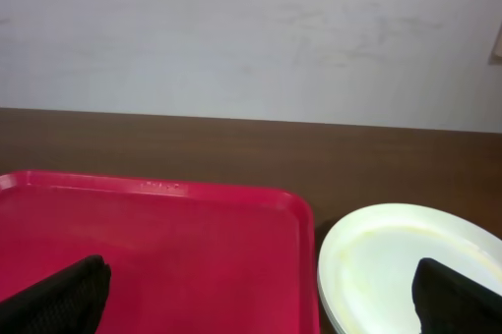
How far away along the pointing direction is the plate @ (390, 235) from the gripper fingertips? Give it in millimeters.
194 mm
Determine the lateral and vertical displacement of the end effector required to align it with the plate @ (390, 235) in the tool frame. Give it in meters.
0.134 m right; 0.139 m down
